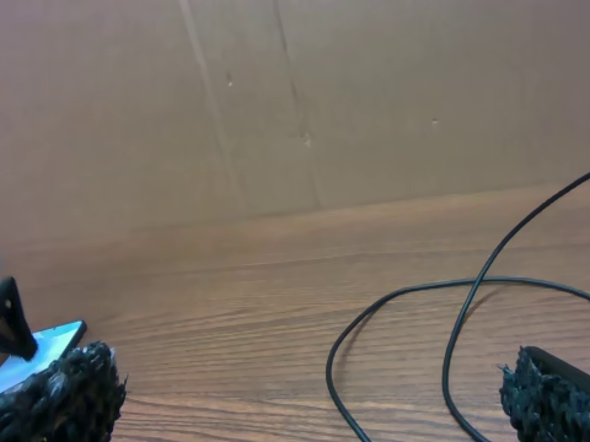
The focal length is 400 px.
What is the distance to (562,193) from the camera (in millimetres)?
499

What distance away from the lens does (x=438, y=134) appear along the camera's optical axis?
0.558 metres

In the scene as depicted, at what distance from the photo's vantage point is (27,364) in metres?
0.447

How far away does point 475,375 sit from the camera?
30.0cm

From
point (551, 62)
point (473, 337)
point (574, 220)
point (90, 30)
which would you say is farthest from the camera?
point (90, 30)

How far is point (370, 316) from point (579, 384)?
0.330 metres

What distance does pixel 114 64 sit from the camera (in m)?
0.643

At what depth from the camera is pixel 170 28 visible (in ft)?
1.957

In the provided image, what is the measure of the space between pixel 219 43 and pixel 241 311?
388 millimetres

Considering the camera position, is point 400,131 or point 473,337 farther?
point 400,131

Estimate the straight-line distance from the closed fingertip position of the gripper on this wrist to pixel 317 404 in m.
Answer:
0.246

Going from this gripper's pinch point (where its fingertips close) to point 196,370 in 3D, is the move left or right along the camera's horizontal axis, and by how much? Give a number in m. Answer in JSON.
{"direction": "left", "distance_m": 0.100}

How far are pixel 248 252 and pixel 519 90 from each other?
1.407ft

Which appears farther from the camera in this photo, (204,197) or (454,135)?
(204,197)

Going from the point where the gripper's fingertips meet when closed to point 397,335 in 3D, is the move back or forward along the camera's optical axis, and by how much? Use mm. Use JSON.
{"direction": "forward", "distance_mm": 264}

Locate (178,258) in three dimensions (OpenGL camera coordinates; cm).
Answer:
(-17.5, -5.7, -61.9)

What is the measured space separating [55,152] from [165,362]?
0.525 m

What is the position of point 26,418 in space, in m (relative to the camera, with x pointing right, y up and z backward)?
(-0.043, -0.032, -0.067)

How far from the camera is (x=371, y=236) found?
0.535 metres

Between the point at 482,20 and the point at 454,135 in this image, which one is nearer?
the point at 482,20

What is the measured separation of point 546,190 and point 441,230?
0.556 feet

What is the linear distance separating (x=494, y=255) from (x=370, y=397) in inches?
8.72

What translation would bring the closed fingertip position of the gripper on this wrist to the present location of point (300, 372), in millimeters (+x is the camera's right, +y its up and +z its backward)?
(-1, -98, -255)

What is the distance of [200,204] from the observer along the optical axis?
2.344ft

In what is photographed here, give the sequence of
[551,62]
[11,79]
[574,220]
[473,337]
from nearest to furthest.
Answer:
[473,337] < [574,220] < [551,62] < [11,79]

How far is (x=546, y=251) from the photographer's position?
1.346 feet

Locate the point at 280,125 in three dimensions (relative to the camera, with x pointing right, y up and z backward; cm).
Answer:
(-2.1, 14.7, -61.7)
